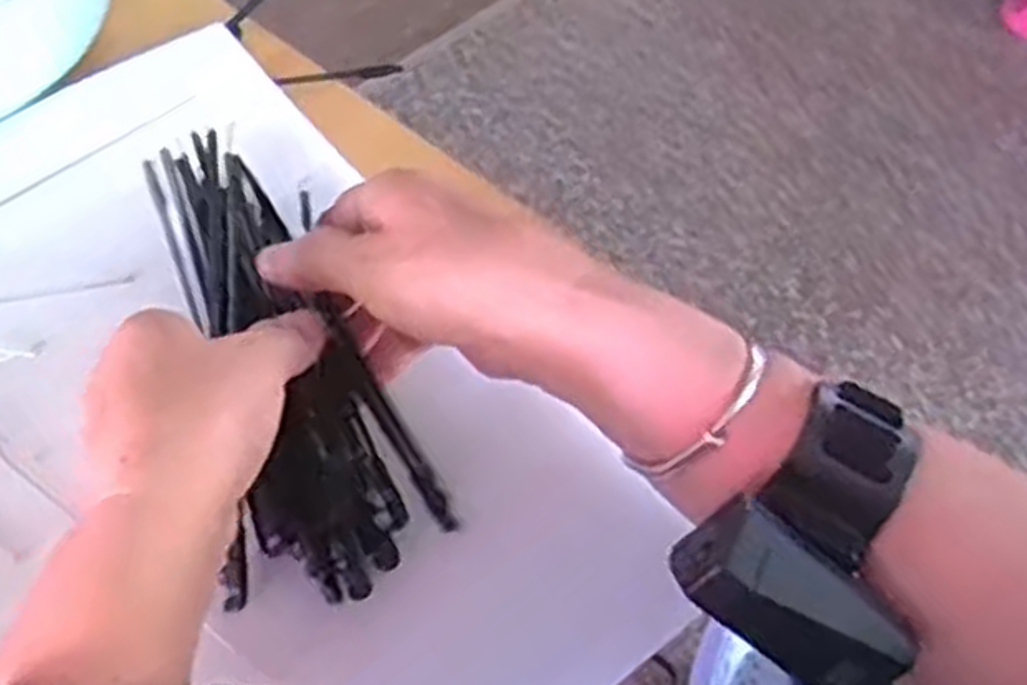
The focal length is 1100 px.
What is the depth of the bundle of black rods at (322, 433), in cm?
42.8
